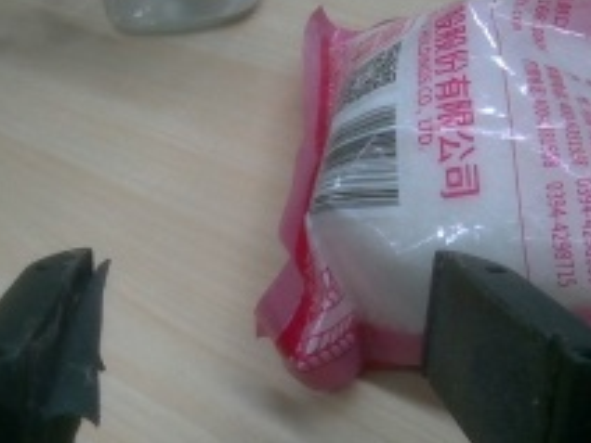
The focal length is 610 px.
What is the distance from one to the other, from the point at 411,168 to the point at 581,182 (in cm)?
3.3

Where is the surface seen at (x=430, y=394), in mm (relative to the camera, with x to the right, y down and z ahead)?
(33, 43, 155)

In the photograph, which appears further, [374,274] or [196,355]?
[196,355]

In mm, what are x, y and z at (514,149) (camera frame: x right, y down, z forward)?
(45, -15, 136)

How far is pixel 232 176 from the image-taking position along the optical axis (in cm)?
21.0

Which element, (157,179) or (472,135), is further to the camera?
(157,179)

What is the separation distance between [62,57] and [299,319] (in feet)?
0.631

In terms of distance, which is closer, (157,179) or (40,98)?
(157,179)

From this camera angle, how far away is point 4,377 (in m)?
0.061

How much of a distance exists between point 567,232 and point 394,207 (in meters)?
0.033

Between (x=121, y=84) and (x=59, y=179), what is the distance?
57 mm

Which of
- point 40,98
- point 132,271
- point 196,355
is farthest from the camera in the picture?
point 40,98

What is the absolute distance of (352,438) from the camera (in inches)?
5.81

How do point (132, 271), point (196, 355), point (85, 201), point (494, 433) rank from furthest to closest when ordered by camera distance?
point (85, 201) > point (132, 271) > point (196, 355) > point (494, 433)

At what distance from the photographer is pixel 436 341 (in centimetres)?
10.1

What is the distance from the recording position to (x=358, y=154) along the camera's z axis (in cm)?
14.8

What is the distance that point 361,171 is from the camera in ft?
0.473

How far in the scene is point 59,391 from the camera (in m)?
0.074

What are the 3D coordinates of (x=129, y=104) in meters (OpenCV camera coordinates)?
(-0.067, -0.047, 0.240)

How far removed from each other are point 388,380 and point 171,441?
57mm

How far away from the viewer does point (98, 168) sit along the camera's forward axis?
216mm

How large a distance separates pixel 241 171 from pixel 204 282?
0.048m

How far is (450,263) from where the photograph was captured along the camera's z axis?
0.098 metres
